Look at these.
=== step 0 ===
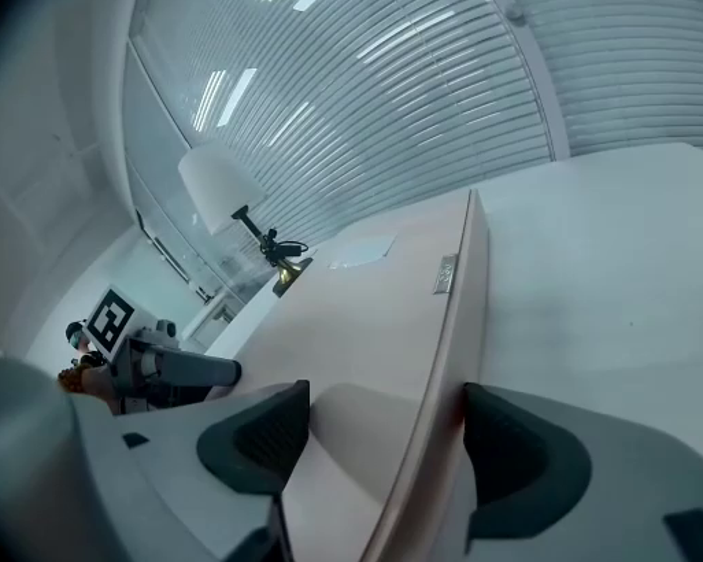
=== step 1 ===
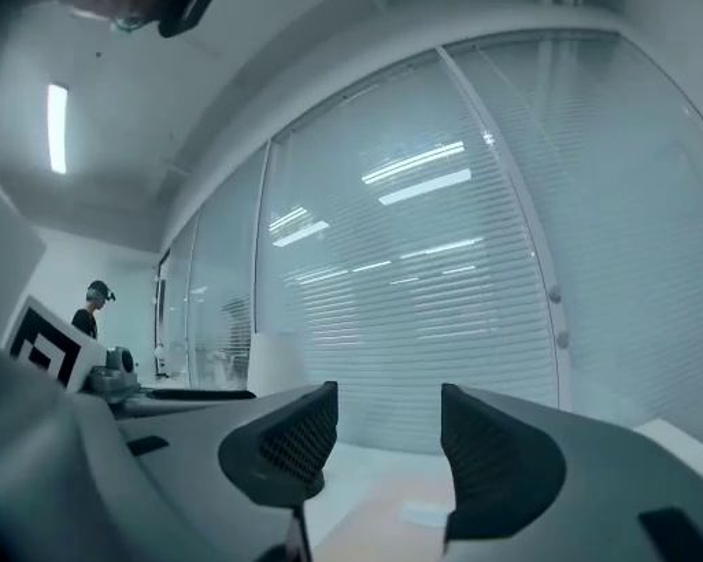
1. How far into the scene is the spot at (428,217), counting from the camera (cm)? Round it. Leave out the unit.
58
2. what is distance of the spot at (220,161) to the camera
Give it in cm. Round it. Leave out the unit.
167
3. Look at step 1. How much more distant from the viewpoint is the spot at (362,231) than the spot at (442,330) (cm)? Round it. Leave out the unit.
19
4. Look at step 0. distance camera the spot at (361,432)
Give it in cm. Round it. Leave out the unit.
8
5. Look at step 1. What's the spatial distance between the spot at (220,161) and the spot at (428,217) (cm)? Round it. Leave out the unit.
205
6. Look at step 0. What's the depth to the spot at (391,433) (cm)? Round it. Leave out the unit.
7
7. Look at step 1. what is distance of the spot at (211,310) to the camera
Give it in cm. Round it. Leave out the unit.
125
